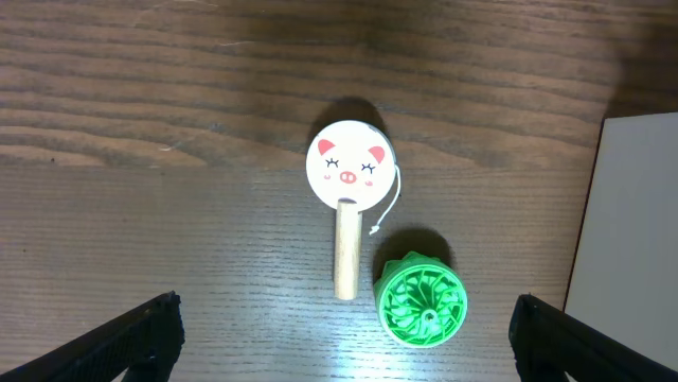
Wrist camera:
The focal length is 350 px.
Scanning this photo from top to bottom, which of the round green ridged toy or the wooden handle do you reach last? the round green ridged toy
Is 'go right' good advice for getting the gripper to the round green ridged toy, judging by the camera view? yes
